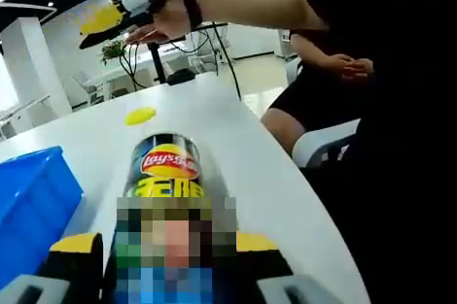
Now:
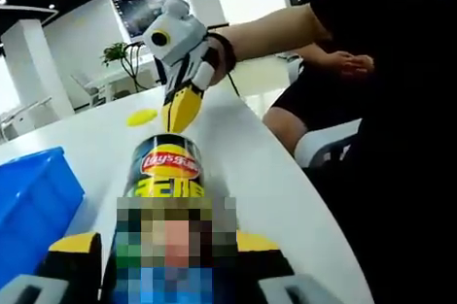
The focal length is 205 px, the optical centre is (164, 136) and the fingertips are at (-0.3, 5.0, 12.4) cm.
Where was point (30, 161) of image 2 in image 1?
[28, 160]
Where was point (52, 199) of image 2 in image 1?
[50, 199]
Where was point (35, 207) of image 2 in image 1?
[34, 206]
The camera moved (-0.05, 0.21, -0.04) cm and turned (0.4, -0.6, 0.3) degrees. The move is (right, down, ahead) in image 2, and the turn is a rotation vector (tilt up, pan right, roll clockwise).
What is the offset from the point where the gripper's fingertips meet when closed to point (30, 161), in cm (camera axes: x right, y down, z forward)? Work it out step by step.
Same point in image 1: (28, 160)
Lens distortion: too large to triangulate
Depth by eye ≈ 23.2 cm
Right of the camera ≈ -18.0 cm
Down from the camera ≈ 3.4 cm
From the fingertips = (right, down, depth) − fingertips = (-18.0, 3.4, 23.2) − (-0.3, 5.0, 12.4) = (-17.7, -1.6, 10.8) cm
Between the fingers? no
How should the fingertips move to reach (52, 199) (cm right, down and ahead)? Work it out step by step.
Same point in image 1: (50, 199)
Lens distortion: too large to triangulate
Depth by eye ≈ 19.5 cm
Right of the camera ≈ -12.5 cm
Down from the camera ≈ 7.0 cm
From the fingertips = (right, down, depth) − fingertips = (-12.5, 7.0, 19.5) − (-0.3, 5.0, 12.4) = (-12.2, 2.0, 7.1) cm
Between the fingers? no
